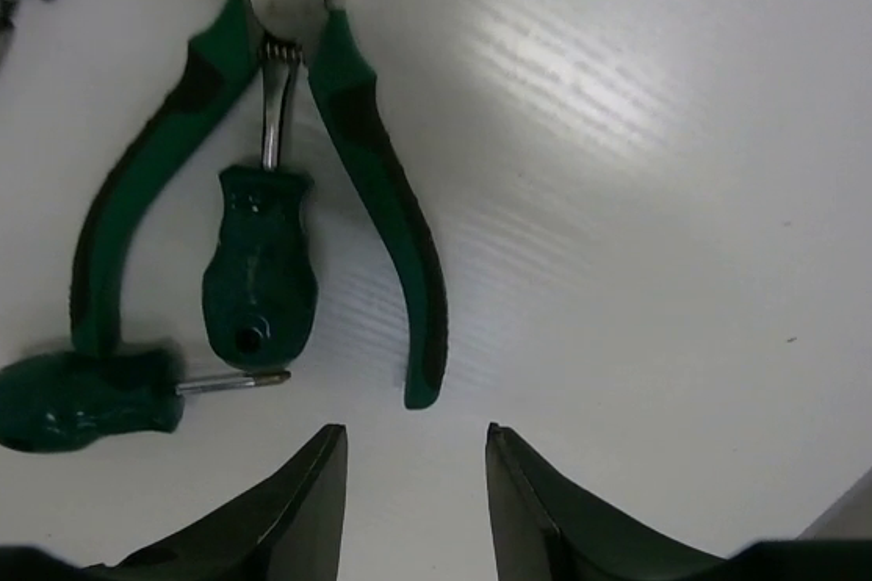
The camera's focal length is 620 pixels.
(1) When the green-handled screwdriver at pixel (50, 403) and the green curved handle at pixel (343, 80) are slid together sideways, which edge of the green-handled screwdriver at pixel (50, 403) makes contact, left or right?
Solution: Right
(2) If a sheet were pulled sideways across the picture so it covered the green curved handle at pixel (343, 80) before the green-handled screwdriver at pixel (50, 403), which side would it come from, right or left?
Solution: Right
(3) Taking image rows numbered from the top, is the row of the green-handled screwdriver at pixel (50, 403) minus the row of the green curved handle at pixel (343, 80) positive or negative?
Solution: Positive
